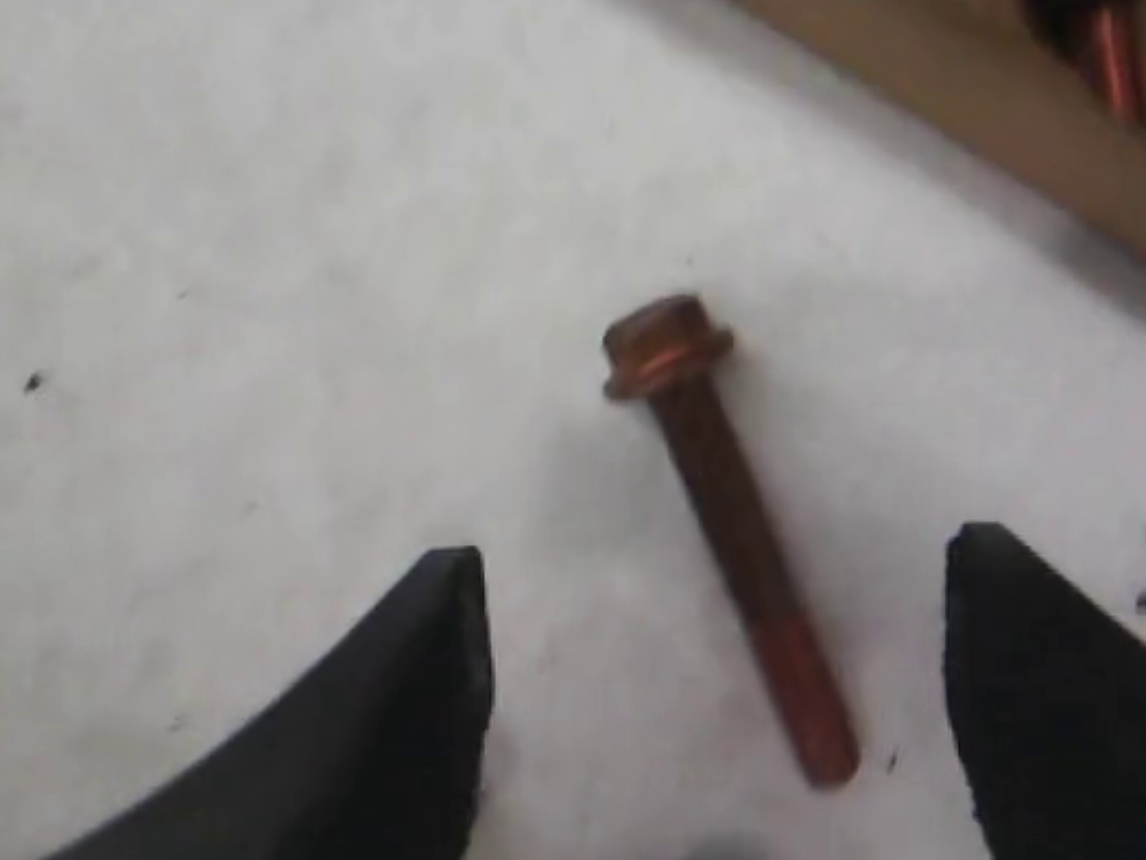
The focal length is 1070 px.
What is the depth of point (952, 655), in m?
0.121
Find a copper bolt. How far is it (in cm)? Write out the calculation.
Position in the image: (730, 533)
Endpoints: (649, 304), (784, 733)
Size in the image = √((784 - 649)² + (733 - 304)²) = 450 px
True size ≈ 7.2 cm
Distance from the camera = focal length × true size / size in the image = 1070 × 7.2 / 450 = 17.1 cm
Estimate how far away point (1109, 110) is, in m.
0.119
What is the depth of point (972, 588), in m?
0.110
